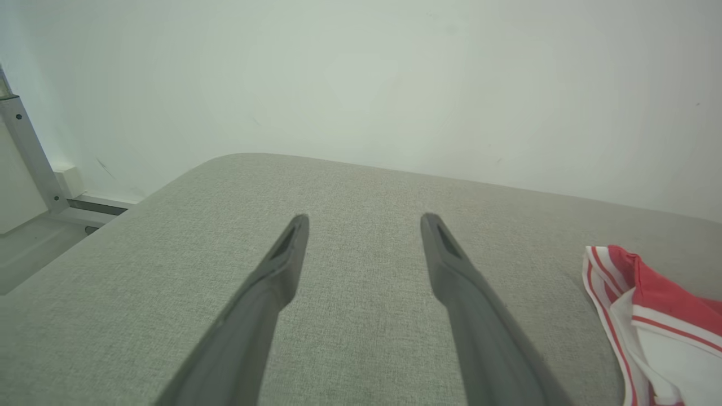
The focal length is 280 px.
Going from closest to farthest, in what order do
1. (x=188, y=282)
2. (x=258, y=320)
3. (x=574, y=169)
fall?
1. (x=258, y=320)
2. (x=188, y=282)
3. (x=574, y=169)

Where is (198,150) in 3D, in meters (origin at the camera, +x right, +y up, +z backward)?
(-0.414, 0.166, -0.687)

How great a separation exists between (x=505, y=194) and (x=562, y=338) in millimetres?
271

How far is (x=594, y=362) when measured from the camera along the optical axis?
204 mm

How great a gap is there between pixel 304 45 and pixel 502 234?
52.6cm

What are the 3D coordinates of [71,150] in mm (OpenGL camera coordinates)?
(-806, 181, -716)

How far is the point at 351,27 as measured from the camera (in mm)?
536

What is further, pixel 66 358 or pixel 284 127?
pixel 284 127

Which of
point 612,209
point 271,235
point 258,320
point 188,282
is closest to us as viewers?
point 258,320

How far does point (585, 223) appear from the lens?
0.38 m

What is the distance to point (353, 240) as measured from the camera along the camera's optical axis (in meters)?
0.29

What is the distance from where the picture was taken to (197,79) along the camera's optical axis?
1.978ft

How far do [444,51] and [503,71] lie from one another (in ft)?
0.42

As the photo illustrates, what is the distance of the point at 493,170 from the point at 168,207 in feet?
2.12

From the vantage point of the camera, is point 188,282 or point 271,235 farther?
point 271,235

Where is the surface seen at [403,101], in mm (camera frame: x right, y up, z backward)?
(91, 248, -594)

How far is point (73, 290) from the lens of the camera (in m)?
0.22

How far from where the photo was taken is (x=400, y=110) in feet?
1.98

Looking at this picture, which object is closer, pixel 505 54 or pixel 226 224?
pixel 226 224

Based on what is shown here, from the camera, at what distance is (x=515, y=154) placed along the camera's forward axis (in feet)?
2.06

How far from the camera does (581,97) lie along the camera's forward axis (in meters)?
0.55

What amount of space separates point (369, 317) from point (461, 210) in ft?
0.71

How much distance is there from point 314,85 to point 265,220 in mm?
402
